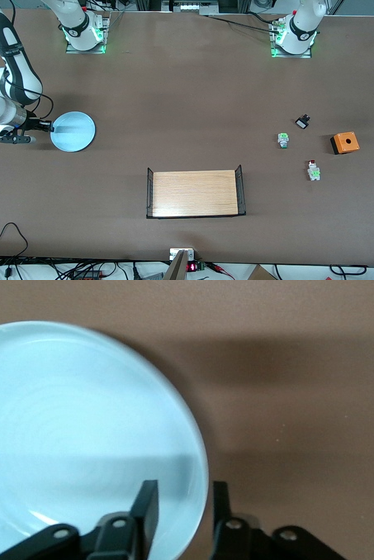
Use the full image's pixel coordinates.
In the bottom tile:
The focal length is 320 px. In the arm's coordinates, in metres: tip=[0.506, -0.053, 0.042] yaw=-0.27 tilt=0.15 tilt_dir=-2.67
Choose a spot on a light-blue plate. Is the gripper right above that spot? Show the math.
Light-blue plate: at (64, 426)
Where the gripper would land: (192, 481)
Gap right in the image ≈ -0.078 m
Gap up in the image ≈ 0.028 m
Image right, in the arm's axes = (cos(yaw), sin(yaw)) = (cos(-0.27), sin(-0.27)) = (0.964, -0.267)
Image up, in the arm's axes = (-sin(yaw), cos(yaw)) = (0.267, 0.964)
Move = gap right * image right + gap up * image up = -0.078 * (0.964, -0.267) + 0.028 * (0.267, 0.964) = (-0.068, 0.048) m
Goal = tip + move = (0.506, -0.053) + (-0.068, 0.048) = (0.438, -0.005) m
Distance to move = sqrt((-0.068)^2 + 0.048^2) = 0.083 m
Lined up (within 0.02 m)? 0.083 >= 0.02, so no
